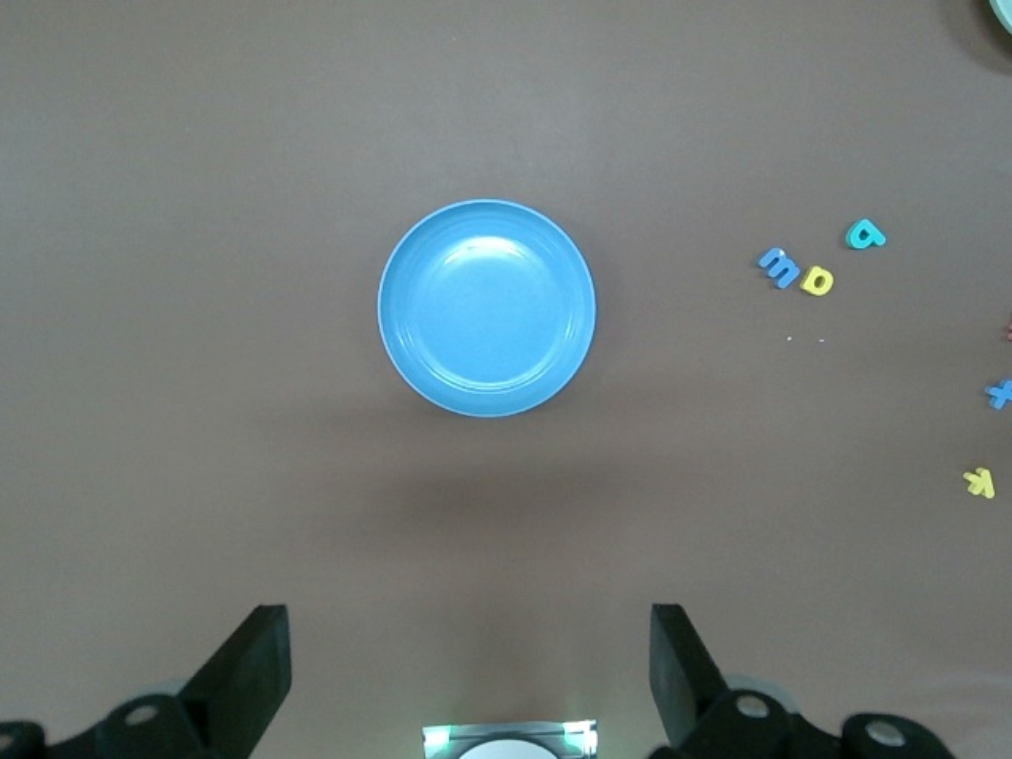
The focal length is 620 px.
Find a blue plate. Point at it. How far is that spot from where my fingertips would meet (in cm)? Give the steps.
Where the fingertips would meet: at (472, 618), depth ~ 16.4 cm
Blue plate: at (486, 288), depth ~ 57.2 cm
Forward = object depth - fingertip depth = 57.2 - 16.4 = 40.8 cm
Right of the fingertips ~ -1.3 cm
Down from the fingertips ~ -15.4 cm
Distance = sqrt(forward**2 + right**2 + down**2) = sqrt(40.8**2 + (-1.3)**2 + (-15.4)**2) = 43.6 cm
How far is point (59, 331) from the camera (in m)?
0.580
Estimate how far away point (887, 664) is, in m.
0.673
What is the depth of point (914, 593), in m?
0.655
